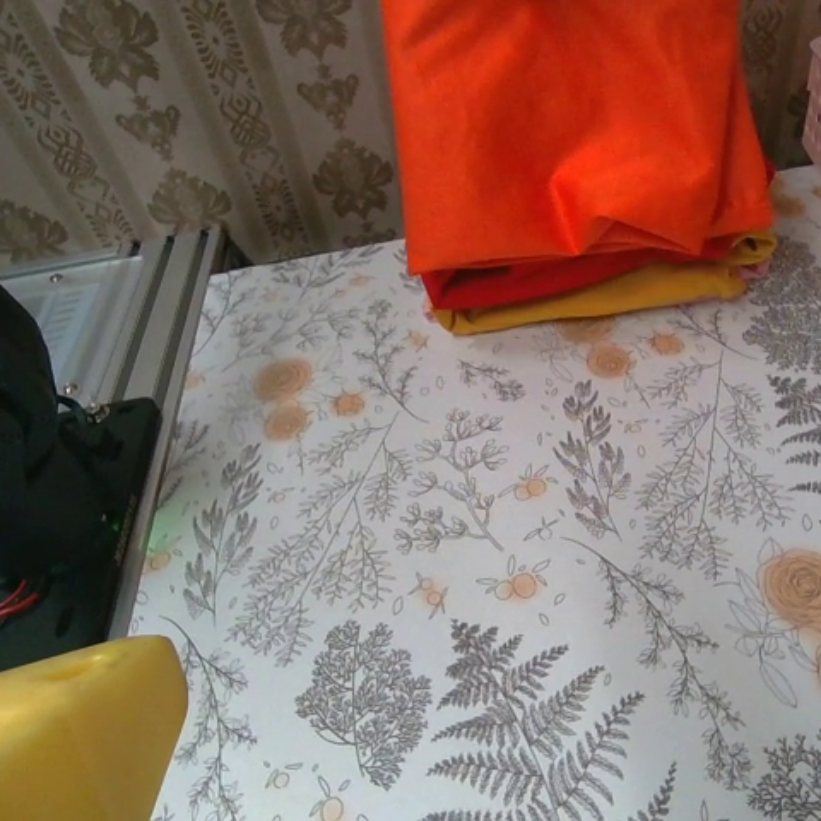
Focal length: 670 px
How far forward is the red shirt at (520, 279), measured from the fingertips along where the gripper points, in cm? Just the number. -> 33.3
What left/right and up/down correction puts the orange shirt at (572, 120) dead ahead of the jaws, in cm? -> right by 3.6, up by 6.1
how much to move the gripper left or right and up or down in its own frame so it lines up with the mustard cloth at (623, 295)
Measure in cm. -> right by 7.5, down by 4.2
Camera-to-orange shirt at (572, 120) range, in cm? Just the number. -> 36.0
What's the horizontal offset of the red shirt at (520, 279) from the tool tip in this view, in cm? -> right by 0.9
